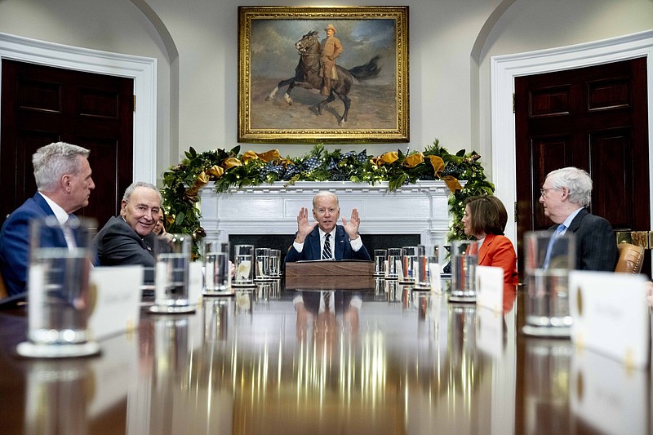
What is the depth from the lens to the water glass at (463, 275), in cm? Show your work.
Edge pixels: (464, 240), (462, 303)
Real size across the line of sight ~ 16.2 cm
Apparent size = sqrt((464 - 462)**2 + (303 - 240)**2) = 63 px
Focal length ~ 720 px
Depth = focal length * real size / apparent size = 720 * 16.2 / 63 = 185.1 cm
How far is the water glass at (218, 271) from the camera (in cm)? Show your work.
Edge pixels: (217, 240), (218, 296)
Real size across the line of sight ~ 17.1 cm
Apparent size = sqrt((218 - 217)**2 + (296 - 240)**2) = 56 px
Depth = focal length * real size / apparent size = 720 * 17.1 / 56 = 219.9 cm
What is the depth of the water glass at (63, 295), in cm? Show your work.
Edge pixels: (55, 217), (54, 358)
Real size across the line of sight ~ 17.7 cm
Apparent size = sqrt((55 - 54)**2 + (358 - 217)**2) = 141 px
Depth = focal length * real size / apparent size = 720 * 17.7 / 141 = 90.4 cm
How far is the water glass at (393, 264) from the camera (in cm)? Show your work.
Edge pixels: (394, 248), (392, 279)
Real size across the line of sight ~ 16.9 cm
Apparent size = sqrt((394 - 392)**2 + (279 - 248)**2) = 31 px
Depth = focal length * real size / apparent size = 720 * 16.9 / 31 = 392.5 cm
